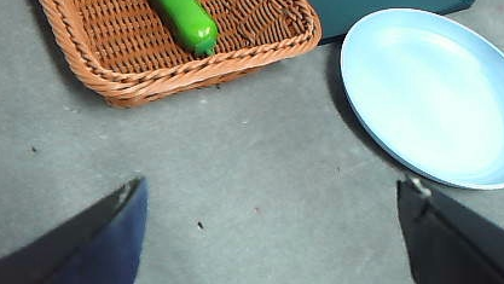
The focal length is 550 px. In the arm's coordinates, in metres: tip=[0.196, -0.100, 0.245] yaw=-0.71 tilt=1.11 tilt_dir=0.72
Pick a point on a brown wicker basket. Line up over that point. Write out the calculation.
Brown wicker basket: at (204, 64)
Where the gripper would land: below the image
Error right in the image ≈ -0.005 m
Error up in the image ≈ 0.202 m
Image right, in the arm's axes = (cos(yaw), sin(yaw)) = (cos(-0.71), sin(-0.71)) = (0.758, -0.652)
Image up, in the arm's axes = (-sin(yaw), cos(yaw)) = (0.652, 0.758)
Move = error right × image right + error up × image up = -0.005 × (0.758, -0.652) + 0.202 × (0.652, 0.758) = (0.128, 0.156) m
Goal = tip + move = (0.196, -0.100) + (0.128, 0.156) = (0.324, 0.056) m
Length of the move = √(0.128² + 0.156²) = 0.202 m
Lined up already (within 0.02 m)? 0.202 ≥ 0.02, so no
